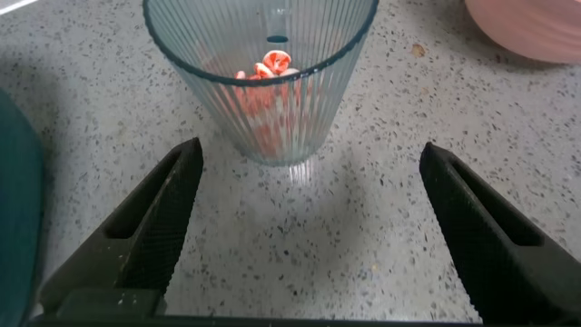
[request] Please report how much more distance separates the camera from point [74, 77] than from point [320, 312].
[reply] Depth difference is 2.2in.
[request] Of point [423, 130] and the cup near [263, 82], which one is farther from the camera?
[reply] Point [423, 130] is farther.
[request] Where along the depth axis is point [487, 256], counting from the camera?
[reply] It's 3.2in away.
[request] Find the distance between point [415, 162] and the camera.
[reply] I'd say 7.4in.
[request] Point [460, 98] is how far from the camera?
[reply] Close to 7.9in.
